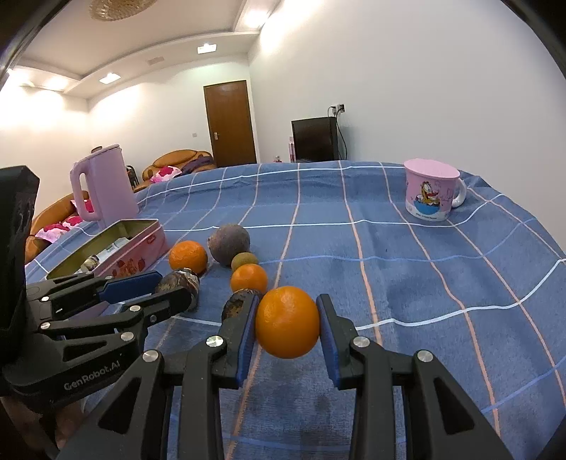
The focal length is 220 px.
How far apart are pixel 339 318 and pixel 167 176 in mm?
3677

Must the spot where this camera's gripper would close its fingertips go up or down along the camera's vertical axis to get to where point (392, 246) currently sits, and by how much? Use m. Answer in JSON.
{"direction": "up", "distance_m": 0.033}

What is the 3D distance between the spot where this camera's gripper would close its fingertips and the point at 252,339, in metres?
0.041

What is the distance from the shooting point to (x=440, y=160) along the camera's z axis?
0.826 m

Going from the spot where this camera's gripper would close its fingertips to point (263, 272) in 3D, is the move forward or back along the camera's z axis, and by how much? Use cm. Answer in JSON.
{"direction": "forward", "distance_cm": 6.4}

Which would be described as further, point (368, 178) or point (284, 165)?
point (284, 165)

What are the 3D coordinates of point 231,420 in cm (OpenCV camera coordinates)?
(-3.3, 11.0, 9.9)

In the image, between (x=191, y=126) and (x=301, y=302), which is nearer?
(x=301, y=302)

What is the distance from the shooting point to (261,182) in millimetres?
444

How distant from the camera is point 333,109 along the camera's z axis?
1.515 meters

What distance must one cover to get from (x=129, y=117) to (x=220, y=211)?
4.591 meters

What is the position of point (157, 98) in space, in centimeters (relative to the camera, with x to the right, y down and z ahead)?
(-250.7, -285.9, 300.7)

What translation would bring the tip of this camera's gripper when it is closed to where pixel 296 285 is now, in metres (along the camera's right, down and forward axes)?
(0.010, 0.003, 0.075)

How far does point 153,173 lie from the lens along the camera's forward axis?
3.219 m

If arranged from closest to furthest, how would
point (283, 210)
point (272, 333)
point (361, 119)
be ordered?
1. point (272, 333)
2. point (283, 210)
3. point (361, 119)

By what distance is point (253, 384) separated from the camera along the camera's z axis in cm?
12.2

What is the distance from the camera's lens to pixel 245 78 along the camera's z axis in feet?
11.377

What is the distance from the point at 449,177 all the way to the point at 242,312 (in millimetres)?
329

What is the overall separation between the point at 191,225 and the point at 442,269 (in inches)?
15.35

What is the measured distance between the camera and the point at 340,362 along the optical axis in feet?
0.223

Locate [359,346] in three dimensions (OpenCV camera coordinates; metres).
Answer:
(0.028, 0.039, 0.071)

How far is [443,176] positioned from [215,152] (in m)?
4.438

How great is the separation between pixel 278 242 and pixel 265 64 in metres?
3.640

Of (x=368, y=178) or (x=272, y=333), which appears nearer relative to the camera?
(x=272, y=333)

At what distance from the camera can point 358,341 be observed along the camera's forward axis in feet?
0.244

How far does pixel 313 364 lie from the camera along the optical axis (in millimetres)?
132

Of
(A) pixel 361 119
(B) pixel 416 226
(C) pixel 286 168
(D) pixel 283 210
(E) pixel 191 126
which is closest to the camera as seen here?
(B) pixel 416 226
